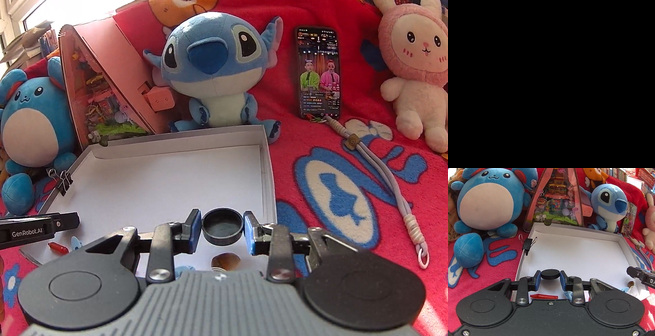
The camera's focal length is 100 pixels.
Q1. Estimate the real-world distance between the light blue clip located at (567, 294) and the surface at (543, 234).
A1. 17.9cm

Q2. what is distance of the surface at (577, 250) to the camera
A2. 24.0cm

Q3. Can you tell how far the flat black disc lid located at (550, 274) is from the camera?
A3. 14.7cm

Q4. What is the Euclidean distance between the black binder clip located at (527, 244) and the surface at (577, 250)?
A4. 12.5cm

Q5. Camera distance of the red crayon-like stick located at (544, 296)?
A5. 14.4cm

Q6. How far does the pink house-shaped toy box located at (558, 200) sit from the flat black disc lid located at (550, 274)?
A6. 19.2cm

